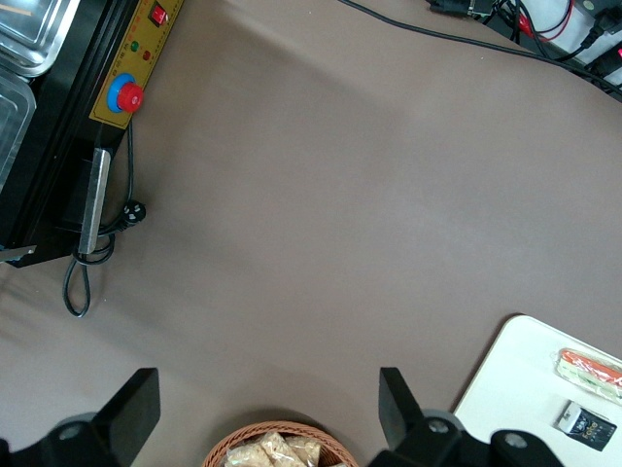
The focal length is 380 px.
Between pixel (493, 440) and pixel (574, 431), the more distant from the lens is pixel (574, 431).
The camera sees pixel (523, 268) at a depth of 0.60 meters.
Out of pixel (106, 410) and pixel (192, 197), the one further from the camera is pixel (192, 197).
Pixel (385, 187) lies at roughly 0.59 meters from the camera.
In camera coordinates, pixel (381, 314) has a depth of 0.61 meters.
